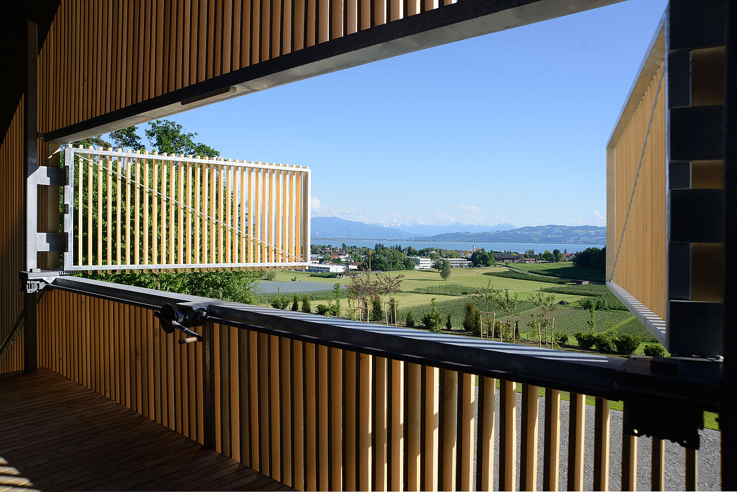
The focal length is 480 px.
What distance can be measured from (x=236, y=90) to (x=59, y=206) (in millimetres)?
2845

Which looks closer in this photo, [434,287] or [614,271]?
[614,271]

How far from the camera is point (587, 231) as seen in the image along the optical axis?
3123cm

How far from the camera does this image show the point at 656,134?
5.52ft

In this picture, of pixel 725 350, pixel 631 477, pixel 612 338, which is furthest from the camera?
pixel 612 338

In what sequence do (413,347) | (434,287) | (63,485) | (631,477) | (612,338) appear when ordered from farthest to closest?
1. (434,287)
2. (612,338)
3. (63,485)
4. (413,347)
5. (631,477)

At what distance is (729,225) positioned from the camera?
0.98m

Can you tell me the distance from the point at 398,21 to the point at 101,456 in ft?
8.32

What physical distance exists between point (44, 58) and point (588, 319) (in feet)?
73.0

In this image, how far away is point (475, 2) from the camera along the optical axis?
55.4 inches

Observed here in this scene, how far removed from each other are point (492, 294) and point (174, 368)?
23.2 meters

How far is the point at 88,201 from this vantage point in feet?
15.9

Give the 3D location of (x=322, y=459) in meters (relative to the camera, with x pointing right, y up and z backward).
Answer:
(-0.19, -0.87, -1.96)

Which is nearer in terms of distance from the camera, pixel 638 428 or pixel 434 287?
pixel 638 428

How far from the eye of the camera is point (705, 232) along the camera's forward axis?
1083 millimetres

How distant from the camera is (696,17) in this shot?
109cm

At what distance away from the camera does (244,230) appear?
684 cm

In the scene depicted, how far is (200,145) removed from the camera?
21125 millimetres

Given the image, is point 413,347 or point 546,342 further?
point 546,342

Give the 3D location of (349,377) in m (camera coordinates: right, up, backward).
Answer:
(-0.07, -0.50, -1.84)

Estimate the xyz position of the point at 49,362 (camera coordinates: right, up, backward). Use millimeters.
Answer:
(-2770, -1011, -4184)

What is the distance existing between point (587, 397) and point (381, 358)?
11166 mm

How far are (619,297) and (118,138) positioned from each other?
2303cm
